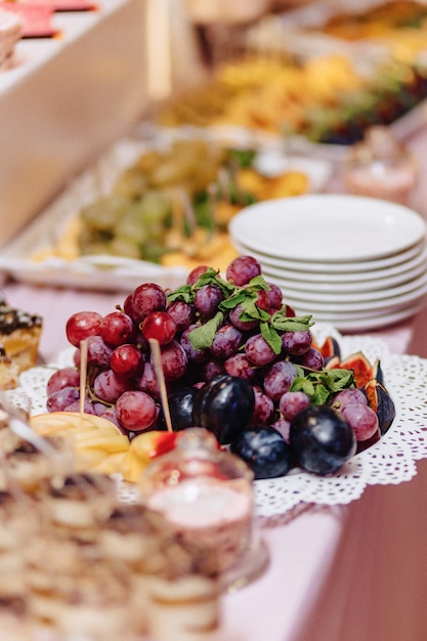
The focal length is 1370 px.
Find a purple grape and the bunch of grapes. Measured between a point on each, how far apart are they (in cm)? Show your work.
Purple grape: at (135, 411), depth ≈ 79.9 cm
Bunch of grapes: at (198, 351), depth ≈ 81.7 cm
Gap across the image ≈ 5.0 cm
Depth gap = 81.7 − 79.9 = 1.8 cm
Straight-line distance = √(gap across the image² + depth gap²) = √(5.0² + 1.8²) = 5.3 cm
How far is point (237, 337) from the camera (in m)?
0.809
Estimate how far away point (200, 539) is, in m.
0.675
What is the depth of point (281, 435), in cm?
77.4
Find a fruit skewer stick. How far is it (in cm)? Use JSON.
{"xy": [161, 381], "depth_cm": 75.8}
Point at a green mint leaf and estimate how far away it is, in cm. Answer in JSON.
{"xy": [291, 323], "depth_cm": 80.7}
